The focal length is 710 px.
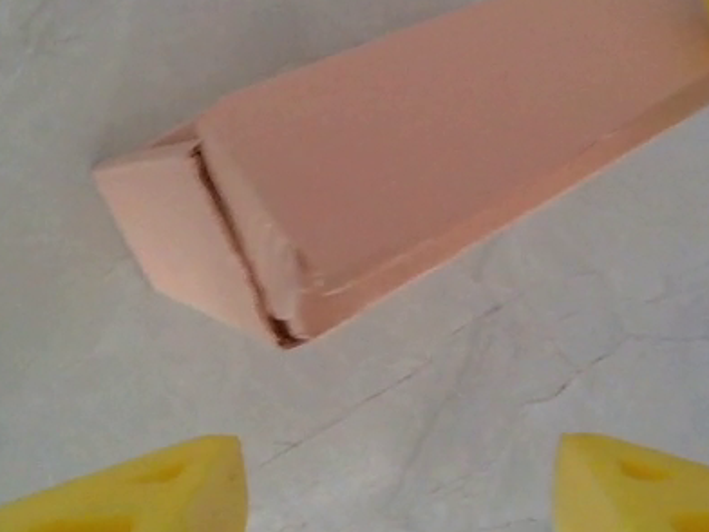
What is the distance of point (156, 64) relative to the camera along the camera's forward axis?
21.1cm

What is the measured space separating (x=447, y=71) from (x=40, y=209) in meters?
0.129

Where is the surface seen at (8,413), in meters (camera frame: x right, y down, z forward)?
(-0.095, 0.040, 0.204)

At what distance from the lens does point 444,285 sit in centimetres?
27.1

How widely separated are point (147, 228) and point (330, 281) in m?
0.088

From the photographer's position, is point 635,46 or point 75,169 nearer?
point 635,46

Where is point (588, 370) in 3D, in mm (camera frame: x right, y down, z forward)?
(104, 46, 315)

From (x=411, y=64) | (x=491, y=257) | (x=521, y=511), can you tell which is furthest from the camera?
(x=521, y=511)

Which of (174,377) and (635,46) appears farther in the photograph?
(174,377)

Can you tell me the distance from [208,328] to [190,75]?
0.259 feet

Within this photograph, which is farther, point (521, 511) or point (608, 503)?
point (521, 511)

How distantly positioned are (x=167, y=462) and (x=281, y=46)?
0.563 ft

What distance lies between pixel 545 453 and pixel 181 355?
16.6 cm

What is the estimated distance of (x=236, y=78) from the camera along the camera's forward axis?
0.223m

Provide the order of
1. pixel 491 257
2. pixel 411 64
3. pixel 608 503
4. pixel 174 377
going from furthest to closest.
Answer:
pixel 491 257 → pixel 174 377 → pixel 411 64 → pixel 608 503

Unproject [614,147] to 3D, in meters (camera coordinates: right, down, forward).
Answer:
(0.049, -0.022, 0.131)

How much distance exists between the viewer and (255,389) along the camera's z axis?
23.9cm

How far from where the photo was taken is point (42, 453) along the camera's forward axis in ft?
0.687

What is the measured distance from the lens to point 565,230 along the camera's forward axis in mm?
299

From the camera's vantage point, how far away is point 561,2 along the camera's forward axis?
141 millimetres

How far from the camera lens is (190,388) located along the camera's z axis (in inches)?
8.98

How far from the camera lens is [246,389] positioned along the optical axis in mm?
237
